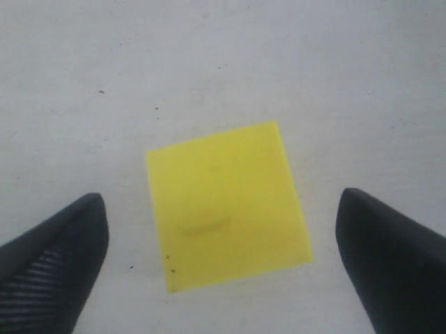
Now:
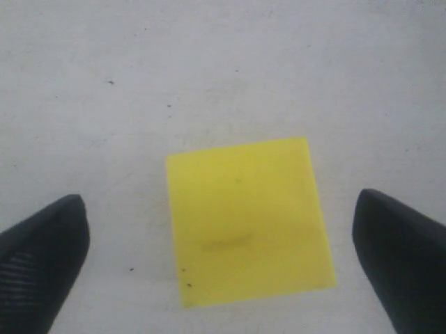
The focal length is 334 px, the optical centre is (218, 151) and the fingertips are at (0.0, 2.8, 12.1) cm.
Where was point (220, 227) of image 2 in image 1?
[199, 214]
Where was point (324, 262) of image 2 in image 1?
[299, 238]
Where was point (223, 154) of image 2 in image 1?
[199, 145]
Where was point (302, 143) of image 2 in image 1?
[272, 126]
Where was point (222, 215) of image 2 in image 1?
[200, 202]
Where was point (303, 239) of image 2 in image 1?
[278, 218]
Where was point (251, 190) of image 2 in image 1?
[227, 176]
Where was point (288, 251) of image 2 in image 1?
[265, 231]
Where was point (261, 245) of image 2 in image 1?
[239, 228]
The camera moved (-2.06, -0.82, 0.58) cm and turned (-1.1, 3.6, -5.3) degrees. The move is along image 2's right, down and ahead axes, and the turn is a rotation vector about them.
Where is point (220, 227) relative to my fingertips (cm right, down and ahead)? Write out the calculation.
In image 1: (199, 214)
Lens distortion: small
Corrected for the turn = (199, 214) rotated by (1.1, -3.6, 5.3) degrees = (172, 205)
Disparity in x = 172 - 220 = -48 px
Pixels from centre = 172 - 218 = -46 px
Depth = (focal length * move right - pixels from centre * move ahead) / disparity = (334 * (-2.06) - (-46) * 0.58) / (-48) = (-688.04 - (-26.68)) / (-48) = -661.36 / (-48) = 13.8 cm
Right of the camera = (x - centre x) * depth / focal length = (220 - 218) * 13.8 / 334 = 0.1 cm
Down from the camera = (y - centre y) * depth / focal length = (227 - 151) * 13.8 / 334 = 3.1 cm
Offset = (right, down, depth) - fingertips = (0.1, 3.1, 13.8) - (0.0, 2.8, 12.1) = (0.1, 0.3, 1.7) cm
If I closed now, would that point be between the fingertips? maybe
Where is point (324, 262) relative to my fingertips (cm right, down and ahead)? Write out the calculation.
In image 1: (299, 238)
Lens distortion: small
Corrected for the turn = (299, 238) rotated by (1.1, -3.6, 5.3) degrees = (269, 236)
Disparity in x = 269 - 324 = -55 px
Pixels from centre = 269 - 218 = 51 px
Depth = (focal length * move right - pixels from centre * move ahead) / disparity = (334 * (-2.06) - 51 * 0.58) / (-55) = (-688.04 - 29.58) / (-55) = -717.62 / (-55) = 13.0 cm
Right of the camera = (x - centre x) * depth / focal length = (324 - 218) * 13.0 / 334 = 4.1 cm
Down from the camera = (y - centre y) * depth / focal length = (262 - 151) * 13.0 / 334 = 4.3 cm
Offset = (right, down, depth) - fingertips = (4.1, 4.3, 13.0) - (0.0, 2.8, 12.1) = (4.1, 1.5, 0.9) cm
If I closed now, would that point be between the fingertips? maybe
